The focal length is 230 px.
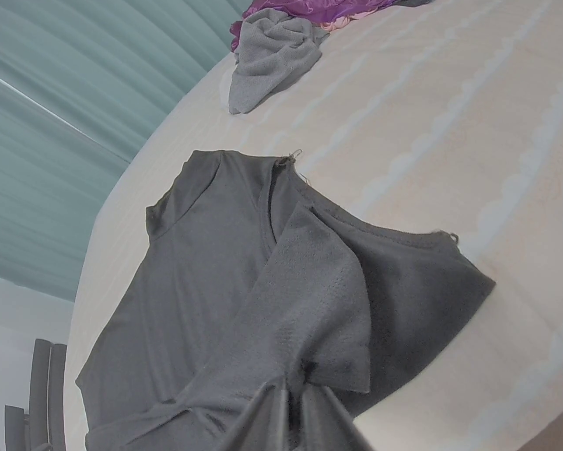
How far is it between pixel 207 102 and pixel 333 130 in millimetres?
535

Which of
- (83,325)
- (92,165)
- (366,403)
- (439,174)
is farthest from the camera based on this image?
(92,165)

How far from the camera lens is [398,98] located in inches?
7.79

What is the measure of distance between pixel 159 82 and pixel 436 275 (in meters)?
1.71

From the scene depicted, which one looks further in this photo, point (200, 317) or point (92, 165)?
point (92, 165)

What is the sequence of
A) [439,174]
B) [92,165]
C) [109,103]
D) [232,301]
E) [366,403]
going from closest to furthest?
[366,403]
[439,174]
[232,301]
[109,103]
[92,165]

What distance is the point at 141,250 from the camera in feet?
1.25

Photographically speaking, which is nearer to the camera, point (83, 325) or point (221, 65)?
point (83, 325)

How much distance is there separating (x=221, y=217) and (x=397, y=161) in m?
0.19

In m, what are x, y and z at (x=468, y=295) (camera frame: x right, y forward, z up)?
(0.090, 0.085, -0.030)

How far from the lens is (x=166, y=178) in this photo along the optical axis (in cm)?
47.2

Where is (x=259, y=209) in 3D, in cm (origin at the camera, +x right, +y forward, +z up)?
(-2.1, 22.1, 1.5)

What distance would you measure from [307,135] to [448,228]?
174 millimetres

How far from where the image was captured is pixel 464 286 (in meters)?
0.09

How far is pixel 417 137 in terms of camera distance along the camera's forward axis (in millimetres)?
166

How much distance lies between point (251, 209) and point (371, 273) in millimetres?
145

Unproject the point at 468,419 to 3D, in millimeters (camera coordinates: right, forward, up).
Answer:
(94, 65, -92)

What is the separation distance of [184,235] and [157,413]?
0.22 meters

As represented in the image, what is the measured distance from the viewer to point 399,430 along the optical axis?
8.0cm

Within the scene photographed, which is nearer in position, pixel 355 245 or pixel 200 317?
pixel 355 245

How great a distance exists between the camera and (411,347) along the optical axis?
0.10 meters

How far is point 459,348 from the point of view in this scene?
86 mm

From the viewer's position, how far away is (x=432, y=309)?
9.5cm
